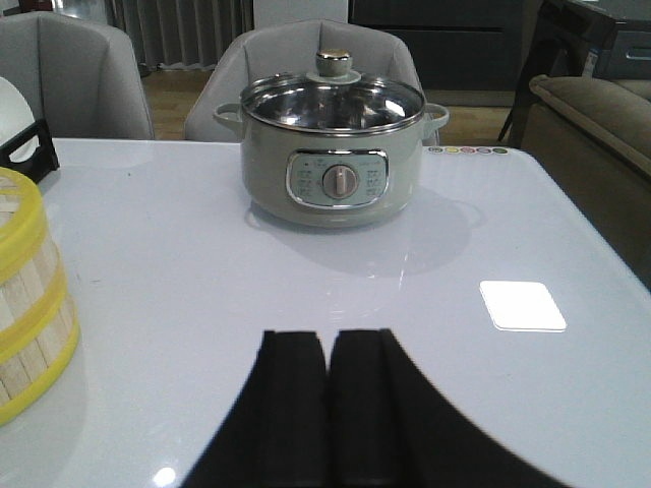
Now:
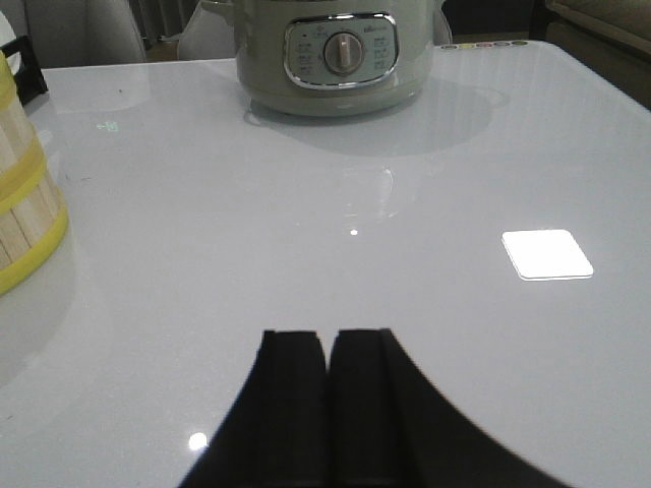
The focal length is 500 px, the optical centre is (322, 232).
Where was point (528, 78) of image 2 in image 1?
[504, 195]
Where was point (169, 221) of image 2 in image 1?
[172, 337]
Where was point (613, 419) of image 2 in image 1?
out of view
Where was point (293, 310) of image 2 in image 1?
hidden
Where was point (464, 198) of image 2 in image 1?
[438, 335]
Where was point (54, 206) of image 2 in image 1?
[70, 323]
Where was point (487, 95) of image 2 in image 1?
[466, 211]
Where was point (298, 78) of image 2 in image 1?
[298, 197]
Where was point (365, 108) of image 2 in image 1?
[356, 223]
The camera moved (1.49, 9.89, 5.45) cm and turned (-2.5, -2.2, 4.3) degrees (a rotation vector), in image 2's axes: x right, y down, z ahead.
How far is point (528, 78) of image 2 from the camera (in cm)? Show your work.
Same point in image 1: (504, 195)
Lens distortion: small
Corrected for the turn = (504, 195) rotated by (2.5, 2.2, -4.3) degrees = (523, 158)
Shift in y = 158 − 78 = 80 px
Pixels from centre = 158 − 232 = -74 px
Depth = (focal length × move down − pixels from centre × move ahead) ÷ shift = (500 × 9.89 − (-74) × 5.45) ÷ 80 = (4945 − (-403.3)) ÷ 80 = 5348.3 ÷ 80 = 66.9 cm
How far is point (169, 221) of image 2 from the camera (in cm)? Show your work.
Same point in image 1: (172, 337)
Lens distortion: small
Corrected for the turn = (172, 337) rotated by (2.5, 2.2, -4.3) degrees = (201, 323)
Shift in y = 323 − 221 = 102 px
Pixels from centre = 323 − 232 = 91 px
Depth = (focal length × move down − pixels from centre × move ahead) ÷ shift = (500 × 9.89 − 91 × 5.45) ÷ 102 = (4945 − 495.95) ÷ 102 = 4449.05 ÷ 102 = 43.6 cm
